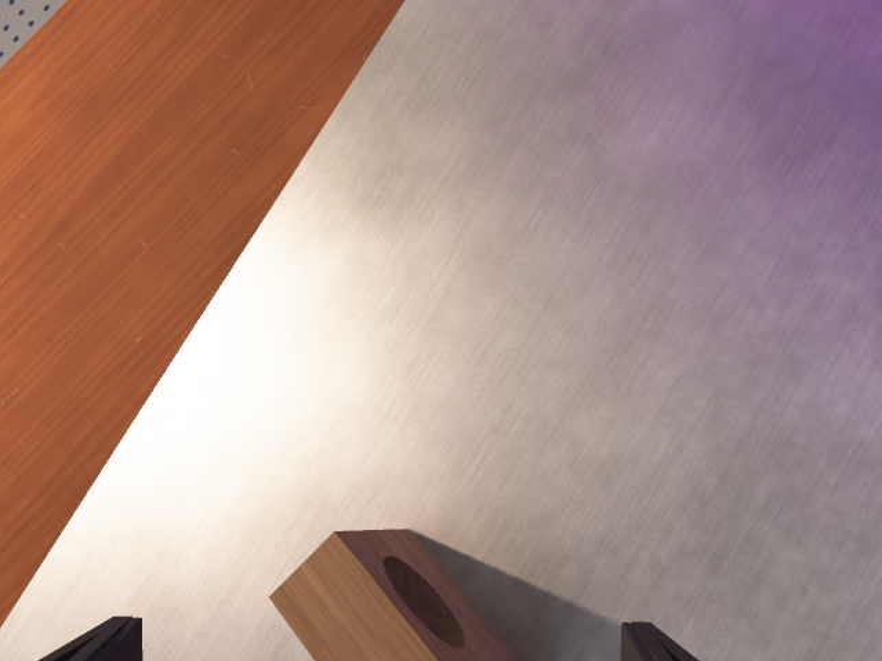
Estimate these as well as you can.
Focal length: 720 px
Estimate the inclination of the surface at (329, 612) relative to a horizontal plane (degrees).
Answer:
0°
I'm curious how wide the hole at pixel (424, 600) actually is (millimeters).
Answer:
31mm
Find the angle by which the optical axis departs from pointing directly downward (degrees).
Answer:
21°
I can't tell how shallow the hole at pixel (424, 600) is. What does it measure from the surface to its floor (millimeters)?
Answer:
8mm
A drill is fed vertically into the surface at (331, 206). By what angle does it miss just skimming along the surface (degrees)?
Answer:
90°
